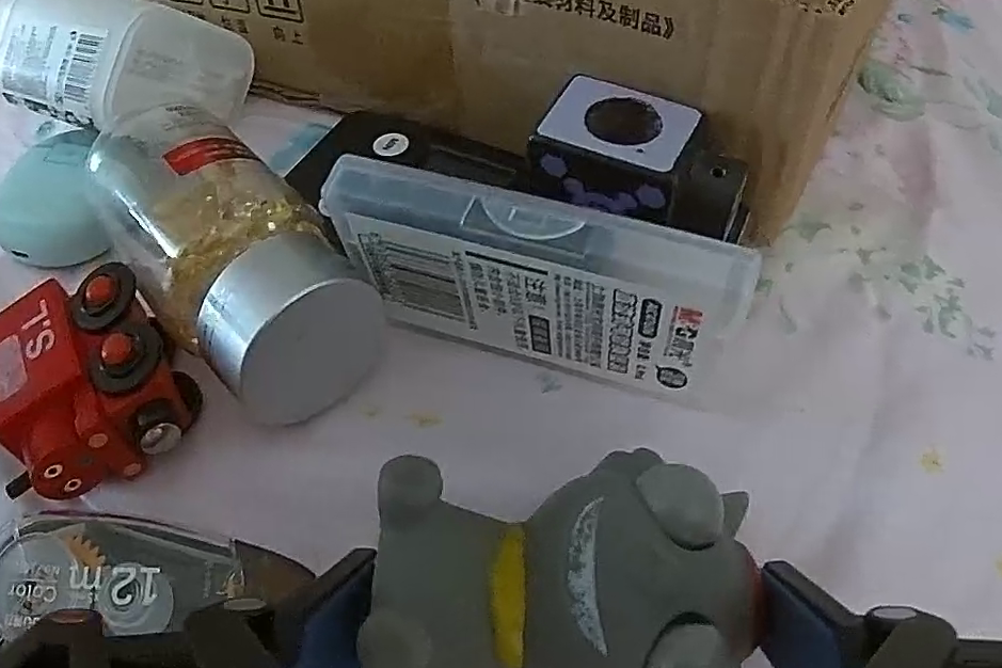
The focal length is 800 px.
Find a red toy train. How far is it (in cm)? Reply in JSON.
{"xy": [80, 387], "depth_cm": 15.3}
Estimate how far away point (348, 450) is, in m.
0.175
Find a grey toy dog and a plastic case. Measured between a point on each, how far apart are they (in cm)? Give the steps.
Grey toy dog: pixel (620, 604), depth ≈ 11.0 cm
Plastic case: pixel (602, 296), depth ≈ 15.3 cm
Difference in the image plane ≈ 4.8 cm
Depth difference = 15.3 - 11.0 = 4.3 cm
Total distance = sqrt(difference in the image plane^2 + depth difference^2) = sqrt(4.8^2 + 4.3^2) = 6.4 cm
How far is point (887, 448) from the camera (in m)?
0.182
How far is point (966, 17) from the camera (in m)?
0.311
